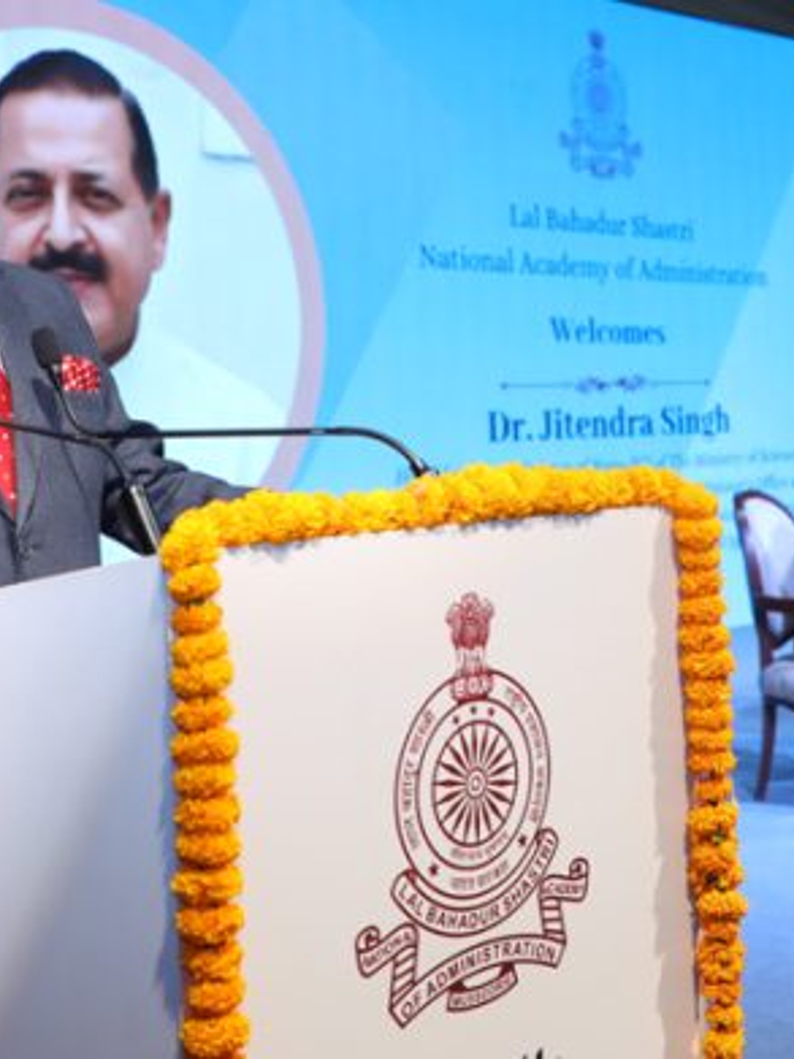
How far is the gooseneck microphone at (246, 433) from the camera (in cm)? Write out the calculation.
Edges: (37, 355), (433, 471)
Real size across the line of sight ≈ 33.8 cm
Apparent size = √((433 − 37)² + (471 − 355)²) = 413 px
Focal length ≈ 1690 px
Distance = focal length × real size / apparent size = 1690 × 33.8 / 413 = 138.3 cm
